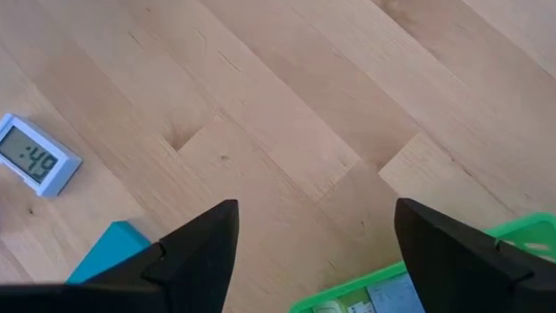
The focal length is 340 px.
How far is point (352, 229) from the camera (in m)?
0.24
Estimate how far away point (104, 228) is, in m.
0.25
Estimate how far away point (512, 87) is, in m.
0.24
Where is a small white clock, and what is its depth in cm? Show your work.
Location: (18, 144)
Edge pixels: (16, 173), (47, 134)
Size in pixels = sqrt((47 - 16)**2 + (173 - 134)**2) = 50 px
True size ~ 3.5 cm
Distance from the camera = focal length * true size / size in pixels = 340 * 3.5 / 50 = 23.8 cm
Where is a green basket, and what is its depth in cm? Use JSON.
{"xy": [534, 232], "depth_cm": 18.2}
